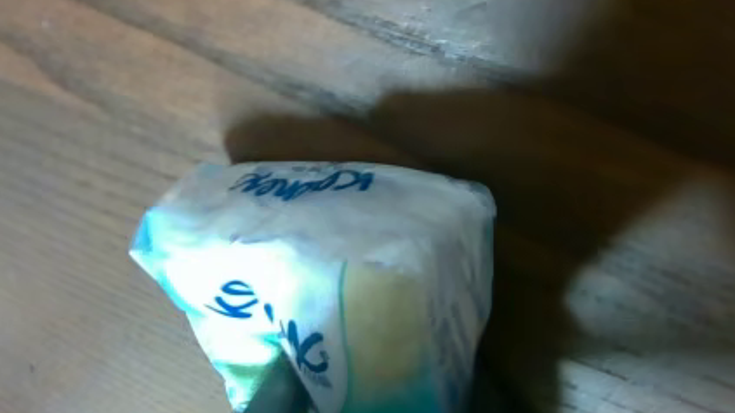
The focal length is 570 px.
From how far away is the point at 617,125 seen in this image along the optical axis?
0.223 feet

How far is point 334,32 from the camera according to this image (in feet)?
0.26

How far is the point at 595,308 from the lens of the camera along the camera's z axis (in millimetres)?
83

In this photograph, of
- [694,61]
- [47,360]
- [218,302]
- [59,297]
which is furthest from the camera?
[47,360]

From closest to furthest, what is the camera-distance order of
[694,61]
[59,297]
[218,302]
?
[694,61]
[218,302]
[59,297]

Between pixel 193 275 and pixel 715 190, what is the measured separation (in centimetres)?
7.2

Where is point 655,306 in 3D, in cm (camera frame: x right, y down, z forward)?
(4.0, 1.4, 7.8)

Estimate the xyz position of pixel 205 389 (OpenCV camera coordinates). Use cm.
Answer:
(-4.2, 4.7, 14.8)

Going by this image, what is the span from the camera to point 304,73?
3.30 inches

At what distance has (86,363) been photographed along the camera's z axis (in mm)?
173

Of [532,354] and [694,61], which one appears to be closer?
[694,61]

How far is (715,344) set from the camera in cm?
7.7

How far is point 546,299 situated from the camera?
8.6 cm

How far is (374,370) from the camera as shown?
0.07 metres

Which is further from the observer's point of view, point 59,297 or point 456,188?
point 59,297

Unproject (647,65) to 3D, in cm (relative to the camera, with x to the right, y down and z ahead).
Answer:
(3.2, -1.6, 6.3)

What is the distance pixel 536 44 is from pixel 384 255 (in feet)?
0.10

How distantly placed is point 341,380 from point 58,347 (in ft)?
0.46

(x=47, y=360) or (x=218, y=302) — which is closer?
(x=218, y=302)

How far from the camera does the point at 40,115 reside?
4.67 inches

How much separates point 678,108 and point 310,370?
2.17 inches

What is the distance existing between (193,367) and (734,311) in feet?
0.39
